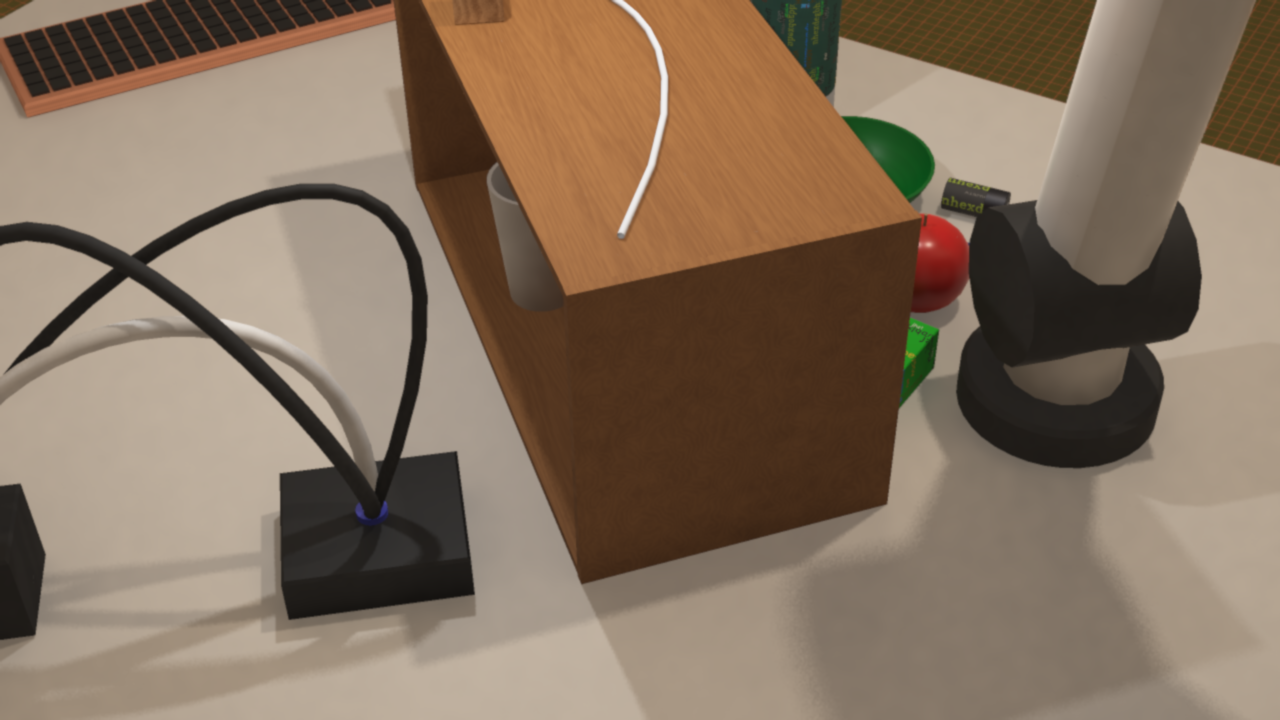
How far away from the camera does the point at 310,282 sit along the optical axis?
4.300 ft

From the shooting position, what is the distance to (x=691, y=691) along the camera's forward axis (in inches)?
39.75

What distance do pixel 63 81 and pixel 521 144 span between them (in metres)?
0.66

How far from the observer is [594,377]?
37.99 inches

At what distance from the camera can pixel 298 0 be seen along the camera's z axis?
5.280 feet

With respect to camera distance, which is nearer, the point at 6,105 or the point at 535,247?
the point at 535,247

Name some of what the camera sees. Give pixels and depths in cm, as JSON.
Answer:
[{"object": "battery", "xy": [971, 197], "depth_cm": 134.9}]

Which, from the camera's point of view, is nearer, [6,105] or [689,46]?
[689,46]

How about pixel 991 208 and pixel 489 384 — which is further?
pixel 489 384

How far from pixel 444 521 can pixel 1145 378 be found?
0.49m

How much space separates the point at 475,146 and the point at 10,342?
0.39 meters

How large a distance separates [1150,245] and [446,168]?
593 millimetres

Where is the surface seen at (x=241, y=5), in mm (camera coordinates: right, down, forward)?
(-377, -335, 1603)

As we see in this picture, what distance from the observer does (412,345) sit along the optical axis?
3.330ft

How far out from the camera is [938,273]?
122.8 cm

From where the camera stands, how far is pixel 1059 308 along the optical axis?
42.01 inches

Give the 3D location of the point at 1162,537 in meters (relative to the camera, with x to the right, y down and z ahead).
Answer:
(0.339, 0.115, 1.099)

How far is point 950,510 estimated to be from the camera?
1.12 m
